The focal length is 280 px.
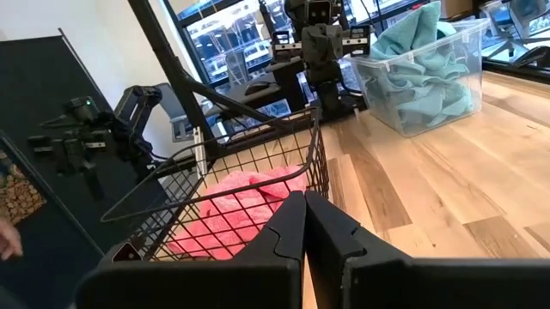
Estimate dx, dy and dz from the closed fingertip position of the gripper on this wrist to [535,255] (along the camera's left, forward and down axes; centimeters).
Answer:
(-20.9, 12.8, 6.9)

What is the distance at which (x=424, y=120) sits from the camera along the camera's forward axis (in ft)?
1.61

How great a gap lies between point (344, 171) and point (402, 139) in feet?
0.43

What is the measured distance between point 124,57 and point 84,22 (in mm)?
513

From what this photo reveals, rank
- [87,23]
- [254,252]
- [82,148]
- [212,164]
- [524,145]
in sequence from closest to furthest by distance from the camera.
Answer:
[254,252] < [524,145] < [82,148] < [212,164] < [87,23]

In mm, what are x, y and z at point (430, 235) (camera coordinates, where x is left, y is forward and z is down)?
(-162, 296, 87)

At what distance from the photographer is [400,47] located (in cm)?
50.6

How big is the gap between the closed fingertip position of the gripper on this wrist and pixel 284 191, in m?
0.30

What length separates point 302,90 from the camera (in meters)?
1.16

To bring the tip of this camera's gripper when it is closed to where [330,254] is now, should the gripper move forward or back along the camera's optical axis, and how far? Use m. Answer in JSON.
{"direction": "back", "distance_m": 0.040}

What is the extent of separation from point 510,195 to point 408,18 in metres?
0.33

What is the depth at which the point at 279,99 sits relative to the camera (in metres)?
1.21

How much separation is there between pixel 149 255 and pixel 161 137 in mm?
3512

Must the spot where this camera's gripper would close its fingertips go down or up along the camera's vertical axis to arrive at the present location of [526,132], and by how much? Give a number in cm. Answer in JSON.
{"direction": "up", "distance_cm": 5.0}

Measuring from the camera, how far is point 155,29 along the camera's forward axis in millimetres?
691

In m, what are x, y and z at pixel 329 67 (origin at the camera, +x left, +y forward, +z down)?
(-0.118, 0.666, -0.209)

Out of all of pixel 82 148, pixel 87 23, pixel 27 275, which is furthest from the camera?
pixel 87 23

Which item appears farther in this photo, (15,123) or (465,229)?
(15,123)

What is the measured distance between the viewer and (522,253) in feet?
0.80

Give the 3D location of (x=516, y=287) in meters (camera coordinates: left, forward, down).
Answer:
(-0.030, 0.034, 0.017)

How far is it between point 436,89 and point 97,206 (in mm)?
2543

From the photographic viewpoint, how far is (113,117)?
76.4cm

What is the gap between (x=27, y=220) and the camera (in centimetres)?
178.2

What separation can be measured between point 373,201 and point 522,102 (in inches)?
13.06

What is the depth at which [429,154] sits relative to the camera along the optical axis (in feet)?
1.43

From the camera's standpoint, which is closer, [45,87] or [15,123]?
[15,123]
